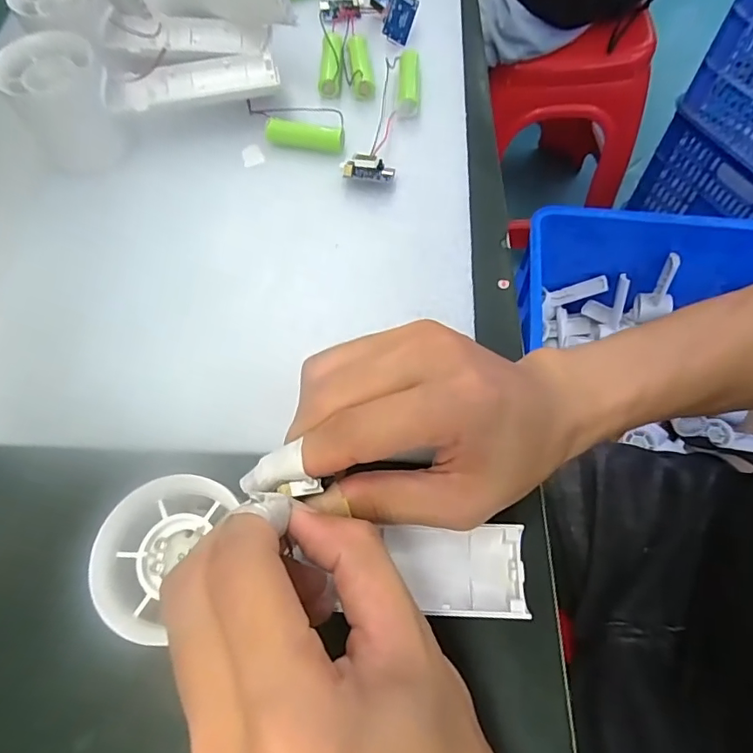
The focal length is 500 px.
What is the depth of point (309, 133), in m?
0.317
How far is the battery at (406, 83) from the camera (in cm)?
33.9
